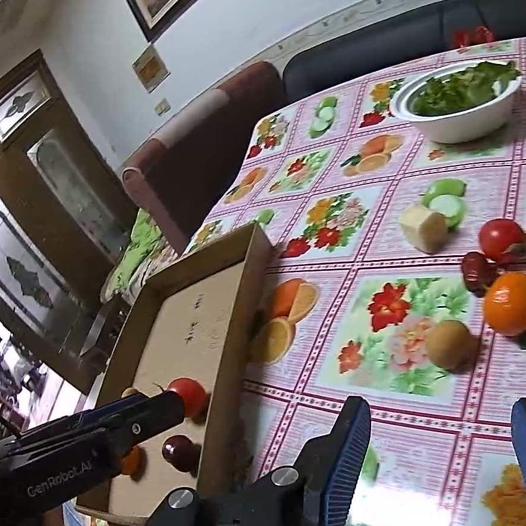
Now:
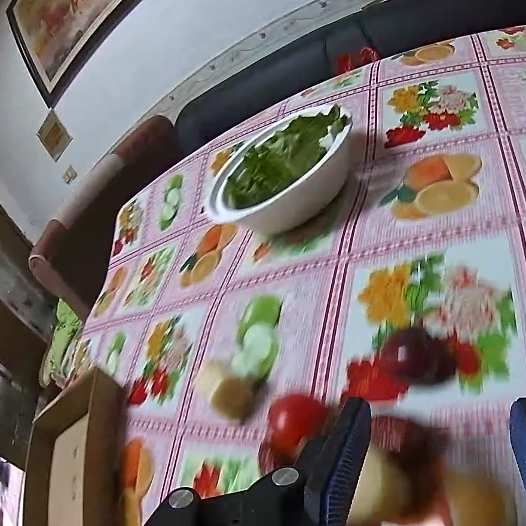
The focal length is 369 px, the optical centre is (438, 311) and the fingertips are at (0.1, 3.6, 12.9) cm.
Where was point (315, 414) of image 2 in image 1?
[517, 236]
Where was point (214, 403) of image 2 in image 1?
[419, 232]
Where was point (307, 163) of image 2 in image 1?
[486, 96]
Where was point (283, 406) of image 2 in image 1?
[497, 223]
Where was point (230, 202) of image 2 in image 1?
[415, 111]
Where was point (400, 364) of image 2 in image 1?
out of view
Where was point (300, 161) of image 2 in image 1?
[481, 93]
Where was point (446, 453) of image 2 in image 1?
out of view
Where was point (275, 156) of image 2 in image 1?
[461, 85]
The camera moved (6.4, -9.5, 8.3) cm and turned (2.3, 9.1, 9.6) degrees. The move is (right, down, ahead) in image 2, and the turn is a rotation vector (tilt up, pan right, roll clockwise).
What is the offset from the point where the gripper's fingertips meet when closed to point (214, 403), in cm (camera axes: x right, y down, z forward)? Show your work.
In image 1: (419, 232)
Lens distortion: too large to triangulate
Depth by eye: about 17.6 cm
Right of the camera: about -12.6 cm
Down from the camera: about 5.2 cm
From the fingertips = (right, down, depth) - fingertips = (-12.6, 5.2, 17.6) - (0.1, 3.6, 12.9) = (-12.7, 1.6, 4.7) cm
Between the fingers? no
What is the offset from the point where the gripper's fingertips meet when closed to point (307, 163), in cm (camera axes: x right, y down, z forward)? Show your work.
In image 1: (486, 96)
Lens distortion: too large to triangulate
Depth by eye: about 26.5 cm
Right of the camera: about -10.5 cm
Down from the camera: about -11.8 cm
From the fingertips = (right, down, depth) - fingertips = (-10.5, -11.8, 26.5) - (0.1, 3.6, 12.9) = (-10.6, -15.4, 13.6) cm
Between the fingers? no
